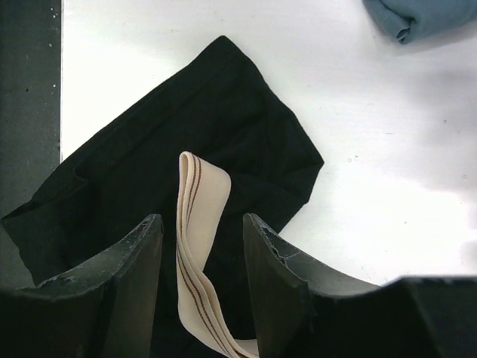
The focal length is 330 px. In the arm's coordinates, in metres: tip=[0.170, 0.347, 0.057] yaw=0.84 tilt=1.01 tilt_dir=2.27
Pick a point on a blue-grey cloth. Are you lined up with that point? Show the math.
Blue-grey cloth: pixel (412, 19)
Where the gripper would land if it went straight down: (194, 219)
Offset right in the picture ≈ 0.150 m
Offset up in the picture ≈ 0.134 m
Picture right, in the arm's axes = (cos(yaw), sin(yaw)) = (cos(0.84), sin(0.84)) = (0.667, 0.745)
Picture up, in the arm's axes = (-sin(yaw), cos(yaw)) = (-0.745, 0.667)
Move = offset right × picture right + offset up × picture up = 0.150 × (0.667, 0.745) + 0.134 × (-0.745, 0.667) = (0.000, 0.201) m
Target = tip + move = (0.170, 0.347) + (0.000, 0.201) = (0.170, 0.548) m
Distance to move = √(0.000² + 0.201²) = 0.201 m
Lined up (within 0.02 m)? 0.201 ≥ 0.02, so no
